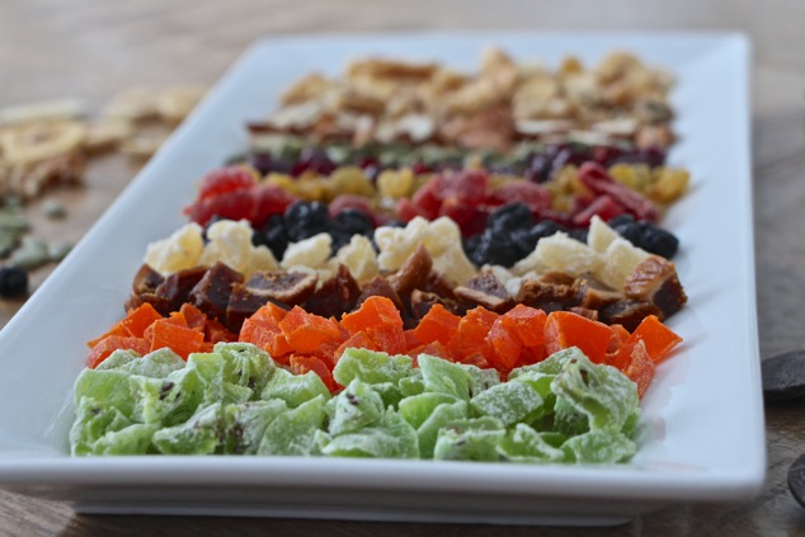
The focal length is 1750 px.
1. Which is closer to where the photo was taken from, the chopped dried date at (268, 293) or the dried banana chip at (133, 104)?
The chopped dried date is nearer the lens.
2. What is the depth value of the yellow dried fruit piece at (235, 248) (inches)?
I'd say 17 inches.
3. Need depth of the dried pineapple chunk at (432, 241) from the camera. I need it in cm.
42 centimetres or so.
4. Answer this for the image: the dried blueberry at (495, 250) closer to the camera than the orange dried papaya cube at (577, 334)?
nope
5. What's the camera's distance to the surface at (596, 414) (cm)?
Roughly 34 centimetres.
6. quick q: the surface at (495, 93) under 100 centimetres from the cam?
yep
